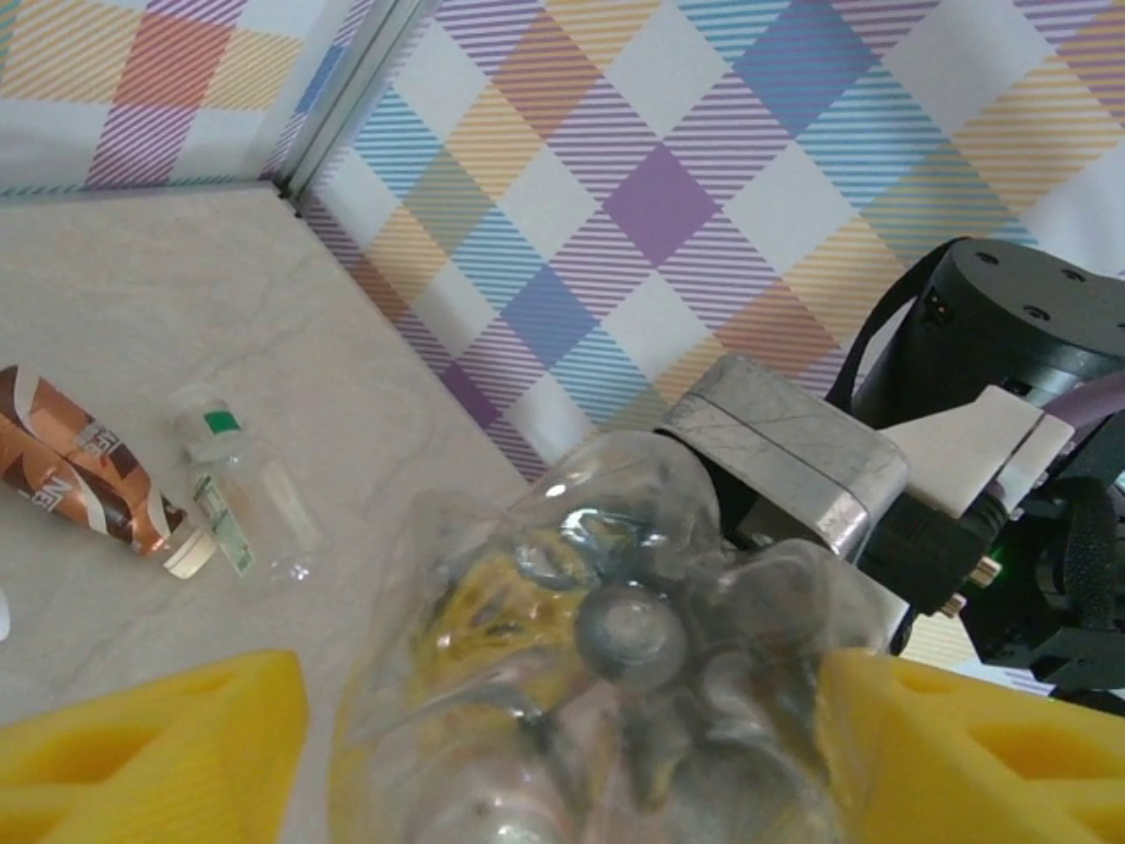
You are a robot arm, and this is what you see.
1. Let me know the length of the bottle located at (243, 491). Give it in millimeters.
179 millimeters
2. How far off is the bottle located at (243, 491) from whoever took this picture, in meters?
0.510 meters
